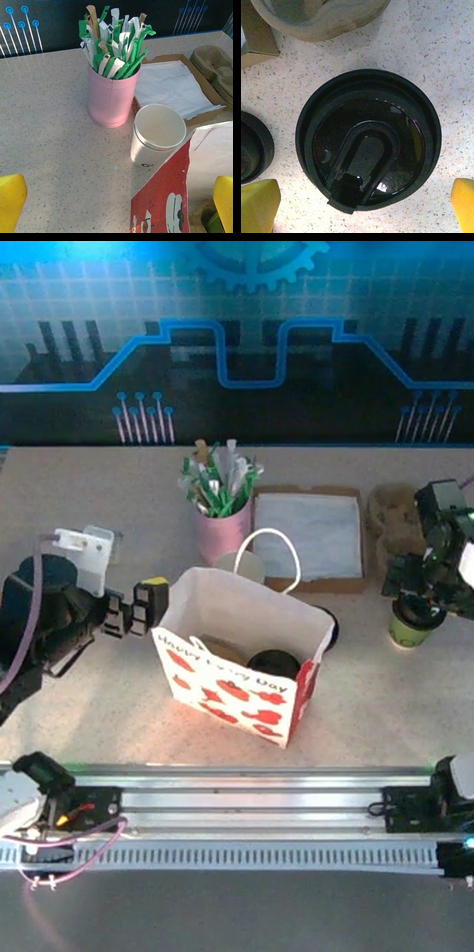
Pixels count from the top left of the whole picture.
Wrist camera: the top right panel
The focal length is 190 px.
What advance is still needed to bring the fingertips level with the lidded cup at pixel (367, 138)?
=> 0.7 inches
